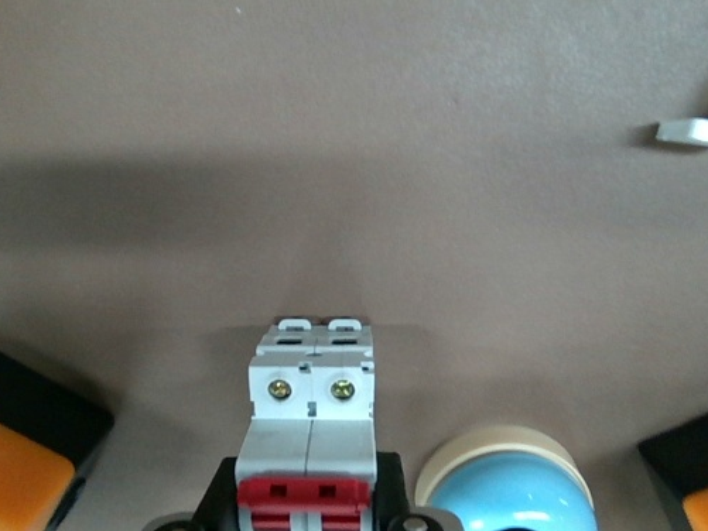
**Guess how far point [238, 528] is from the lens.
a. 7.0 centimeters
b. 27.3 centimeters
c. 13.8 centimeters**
c. 13.8 centimeters

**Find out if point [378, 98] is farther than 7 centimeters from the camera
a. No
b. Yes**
b. Yes

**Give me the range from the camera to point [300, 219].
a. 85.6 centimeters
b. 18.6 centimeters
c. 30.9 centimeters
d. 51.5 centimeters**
b. 18.6 centimeters

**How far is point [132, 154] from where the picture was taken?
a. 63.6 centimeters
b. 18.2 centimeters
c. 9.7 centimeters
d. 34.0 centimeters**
b. 18.2 centimeters

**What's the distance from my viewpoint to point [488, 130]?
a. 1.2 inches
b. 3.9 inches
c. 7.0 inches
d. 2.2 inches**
c. 7.0 inches

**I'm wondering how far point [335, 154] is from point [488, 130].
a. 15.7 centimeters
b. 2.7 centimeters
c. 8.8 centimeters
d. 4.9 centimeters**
d. 4.9 centimeters

